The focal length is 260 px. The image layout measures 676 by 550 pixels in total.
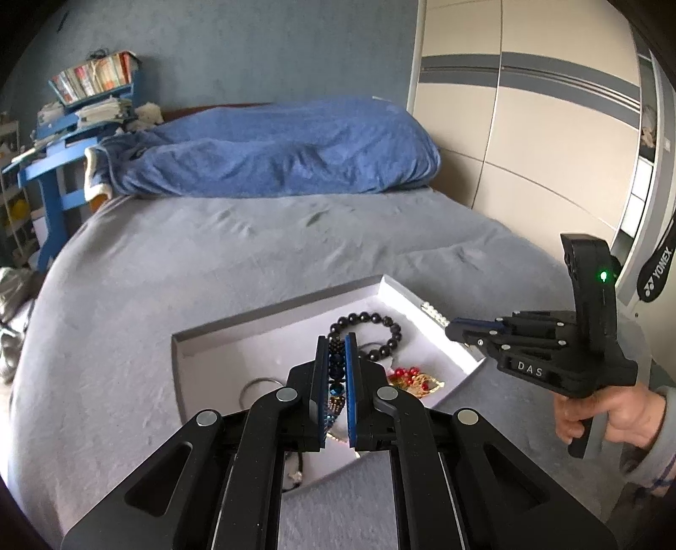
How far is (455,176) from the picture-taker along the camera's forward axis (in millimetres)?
1519

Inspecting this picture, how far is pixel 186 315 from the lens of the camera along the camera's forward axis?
1.015 ft

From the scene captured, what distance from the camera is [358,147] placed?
0.91 metres

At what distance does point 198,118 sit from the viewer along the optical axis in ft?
2.80

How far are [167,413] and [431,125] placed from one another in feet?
6.77

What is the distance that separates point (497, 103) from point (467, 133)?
312 millimetres

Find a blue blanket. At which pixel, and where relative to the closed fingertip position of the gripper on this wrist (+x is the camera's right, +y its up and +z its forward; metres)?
(275, 148), offset (-0.223, 0.498, 0.688)

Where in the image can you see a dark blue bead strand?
(337,364)

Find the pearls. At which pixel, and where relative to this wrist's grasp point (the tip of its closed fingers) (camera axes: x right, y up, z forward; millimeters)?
[435, 315], offset (123, -10, 180)

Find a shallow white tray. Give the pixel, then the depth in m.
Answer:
(276, 309), 0.297 m

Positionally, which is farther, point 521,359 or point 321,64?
point 321,64

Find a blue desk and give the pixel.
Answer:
[51, 167]

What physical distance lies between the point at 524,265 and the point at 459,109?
1.38 meters

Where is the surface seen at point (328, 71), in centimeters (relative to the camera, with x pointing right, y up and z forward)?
(-6.3, 137.7, 132.3)

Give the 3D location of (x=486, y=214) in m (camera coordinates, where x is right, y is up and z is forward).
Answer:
(0.894, 0.393, 1.364)

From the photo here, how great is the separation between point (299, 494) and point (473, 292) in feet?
1.36

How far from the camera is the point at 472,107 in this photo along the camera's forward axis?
121.7cm

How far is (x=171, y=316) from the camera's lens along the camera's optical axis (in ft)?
0.99

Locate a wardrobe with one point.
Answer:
[528, 127]

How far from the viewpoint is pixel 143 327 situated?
0.27 m

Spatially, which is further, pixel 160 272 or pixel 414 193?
pixel 414 193

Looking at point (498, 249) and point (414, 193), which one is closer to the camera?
point (498, 249)

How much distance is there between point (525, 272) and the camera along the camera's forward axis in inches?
19.95
